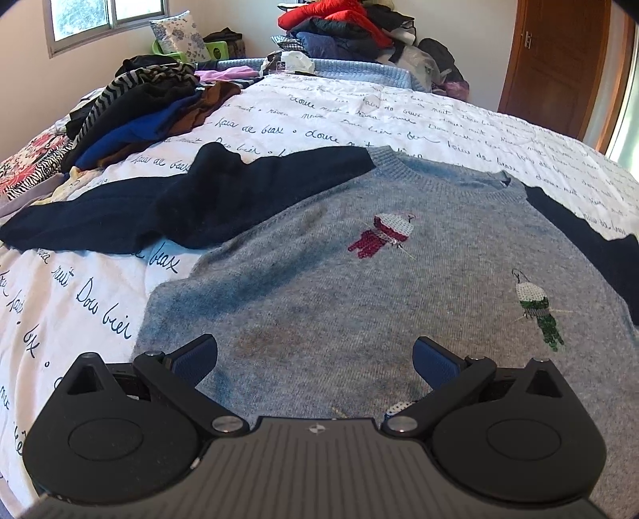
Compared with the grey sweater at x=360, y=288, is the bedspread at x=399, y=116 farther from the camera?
yep
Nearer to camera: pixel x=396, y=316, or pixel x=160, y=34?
pixel x=396, y=316
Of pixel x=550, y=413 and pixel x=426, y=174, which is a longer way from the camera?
pixel x=426, y=174
